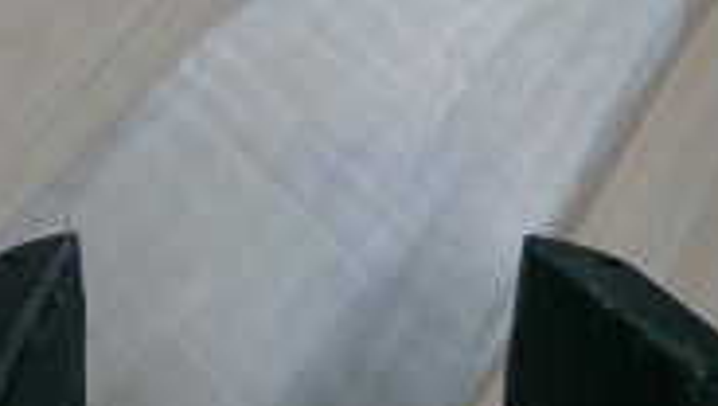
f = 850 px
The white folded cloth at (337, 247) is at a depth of 156 millimeters.
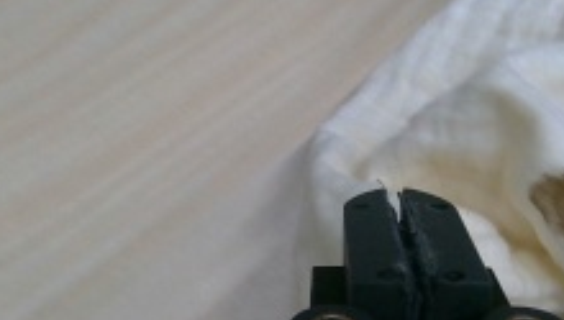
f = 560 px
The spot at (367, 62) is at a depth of 191 millimeters.
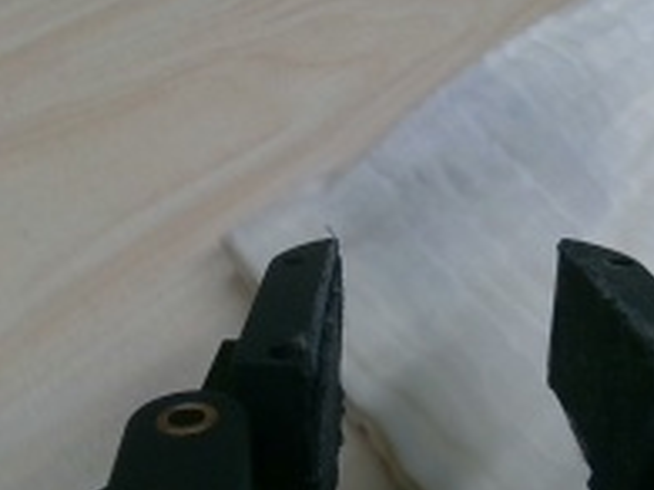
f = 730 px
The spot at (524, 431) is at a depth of 119 millimeters.
